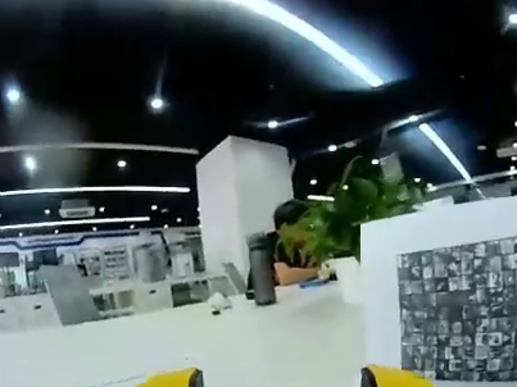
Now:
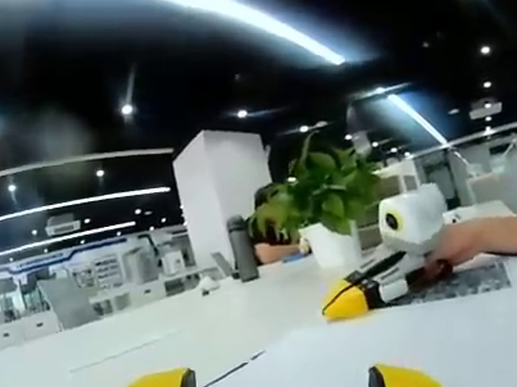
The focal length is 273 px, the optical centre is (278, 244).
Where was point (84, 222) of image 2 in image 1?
[98, 210]
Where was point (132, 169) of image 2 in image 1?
[154, 165]
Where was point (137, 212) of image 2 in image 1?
[154, 208]
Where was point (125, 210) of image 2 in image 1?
[141, 204]
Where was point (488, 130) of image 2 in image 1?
[512, 169]
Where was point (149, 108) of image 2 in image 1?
[178, 105]
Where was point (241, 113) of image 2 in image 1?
[271, 123]
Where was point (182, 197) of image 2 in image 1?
[201, 200]
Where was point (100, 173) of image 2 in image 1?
[122, 164]
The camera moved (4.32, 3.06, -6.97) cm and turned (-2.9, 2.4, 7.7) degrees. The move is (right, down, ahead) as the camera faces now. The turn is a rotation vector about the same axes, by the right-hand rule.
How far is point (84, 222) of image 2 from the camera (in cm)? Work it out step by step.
Same point in image 1: (98, 210)
Lens distortion: too large to triangulate
Depth by eye ≈ 487.5 cm
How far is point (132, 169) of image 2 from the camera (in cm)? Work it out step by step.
Same point in image 1: (154, 165)
Lens distortion: too large to triangulate
Depth by eye ≈ 436.0 cm
